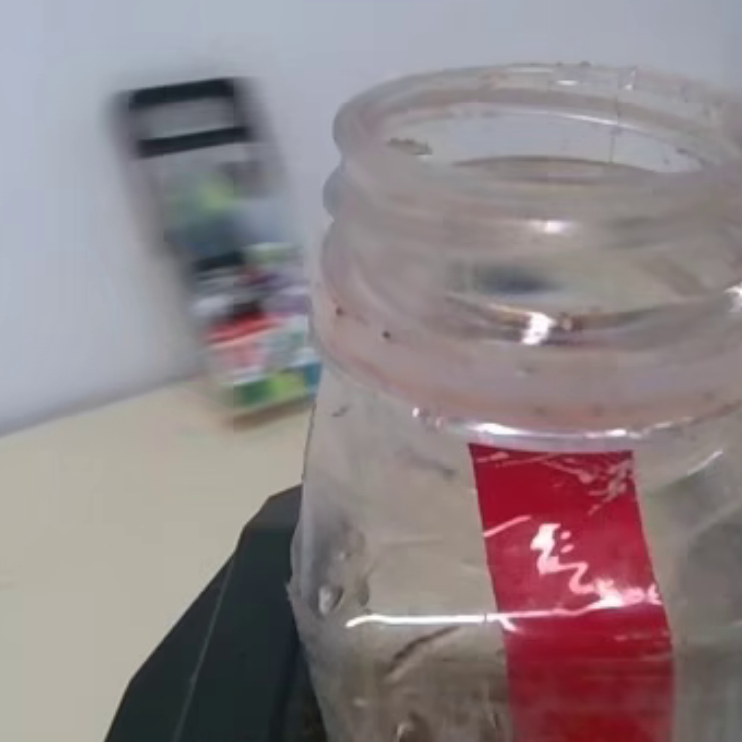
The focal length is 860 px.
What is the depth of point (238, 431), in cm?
48.8
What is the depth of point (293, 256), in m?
0.524
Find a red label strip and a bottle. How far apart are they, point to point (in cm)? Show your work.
Red label strip: pixel (590, 668), depth: about 5.9 cm
Bottle: pixel (557, 592), depth: about 6.0 cm
Gap in the image plane: about 0.5 cm
Depth gap = 6.0 - 5.9 = 0.1 cm
Total distance = sqrt(gap in the image plane^2 + depth gap^2) = sqrt(0.5^2 + 0.1^2) = 0.5 cm
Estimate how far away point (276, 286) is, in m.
0.499
